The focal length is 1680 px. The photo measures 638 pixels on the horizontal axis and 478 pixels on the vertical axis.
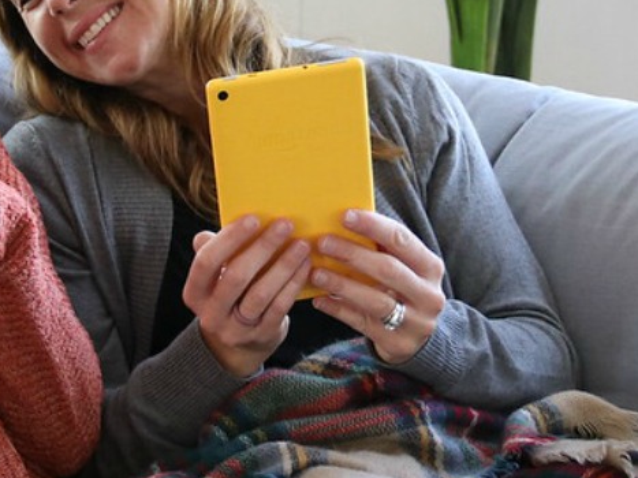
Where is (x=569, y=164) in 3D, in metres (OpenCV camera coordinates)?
(0.26, -0.08, 1.75)

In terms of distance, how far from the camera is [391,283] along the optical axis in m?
1.39

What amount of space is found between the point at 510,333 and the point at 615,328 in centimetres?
13

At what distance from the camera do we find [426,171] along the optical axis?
5.52 feet

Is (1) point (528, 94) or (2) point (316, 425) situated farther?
(1) point (528, 94)

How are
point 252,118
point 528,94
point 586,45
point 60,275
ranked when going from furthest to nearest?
point 586,45 > point 528,94 > point 60,275 > point 252,118

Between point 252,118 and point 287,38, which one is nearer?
point 252,118

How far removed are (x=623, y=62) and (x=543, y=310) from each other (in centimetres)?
161

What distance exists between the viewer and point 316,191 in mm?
1362

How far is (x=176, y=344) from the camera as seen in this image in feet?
4.84

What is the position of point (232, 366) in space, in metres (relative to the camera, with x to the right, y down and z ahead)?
(-0.08, 0.11, 1.47)

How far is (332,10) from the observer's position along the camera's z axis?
10.8 feet

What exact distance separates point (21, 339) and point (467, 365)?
0.40 meters

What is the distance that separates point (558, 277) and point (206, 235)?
0.45 meters

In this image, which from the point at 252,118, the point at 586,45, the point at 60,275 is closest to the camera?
the point at 252,118

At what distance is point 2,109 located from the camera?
180 centimetres

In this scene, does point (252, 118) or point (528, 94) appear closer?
point (252, 118)

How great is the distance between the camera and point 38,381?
144 centimetres

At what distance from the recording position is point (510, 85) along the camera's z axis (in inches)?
76.2

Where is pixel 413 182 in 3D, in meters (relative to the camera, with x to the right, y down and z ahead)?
(0.09, -0.06, 1.67)

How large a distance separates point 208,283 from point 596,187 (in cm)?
49

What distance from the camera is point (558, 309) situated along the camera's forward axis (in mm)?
1699

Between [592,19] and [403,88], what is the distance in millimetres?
1513
